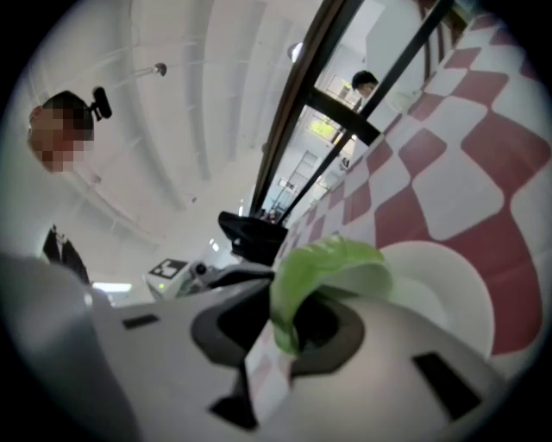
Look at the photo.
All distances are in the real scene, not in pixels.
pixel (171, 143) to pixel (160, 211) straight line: 189 centimeters.
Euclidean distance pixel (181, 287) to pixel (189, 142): 409 centimeters.
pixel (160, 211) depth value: 294 centimeters.
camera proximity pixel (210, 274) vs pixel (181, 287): Pixel (181, 287).
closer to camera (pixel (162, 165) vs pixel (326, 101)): Pixel (326, 101).
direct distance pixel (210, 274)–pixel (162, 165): 349 centimeters.
